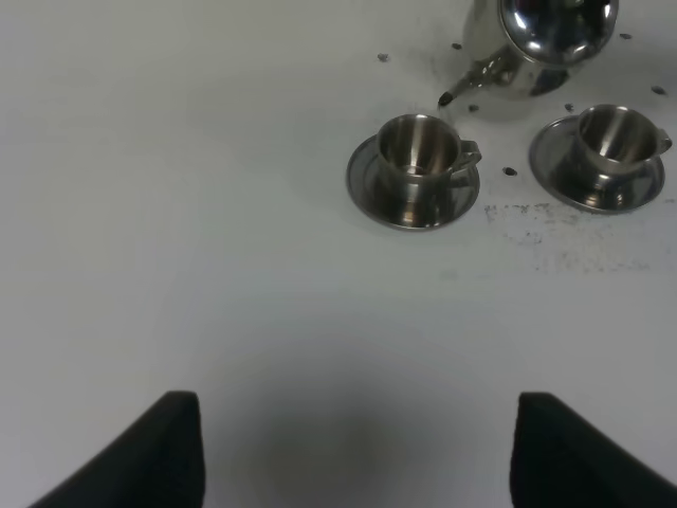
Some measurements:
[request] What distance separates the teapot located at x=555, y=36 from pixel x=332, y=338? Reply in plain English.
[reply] Approximately 21.7 centimeters.
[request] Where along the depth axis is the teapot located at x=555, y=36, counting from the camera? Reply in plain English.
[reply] The teapot located at x=555, y=36 sits about 37.2 centimeters away.
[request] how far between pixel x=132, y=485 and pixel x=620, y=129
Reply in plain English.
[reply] About 43.3 centimeters apart.
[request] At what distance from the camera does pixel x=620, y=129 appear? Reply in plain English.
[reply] About 44.2 centimeters from the camera.
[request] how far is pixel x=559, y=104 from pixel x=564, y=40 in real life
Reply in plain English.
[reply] 13.4 centimeters
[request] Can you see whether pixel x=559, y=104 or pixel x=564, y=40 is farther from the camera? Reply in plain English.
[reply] The more distant is pixel x=559, y=104.
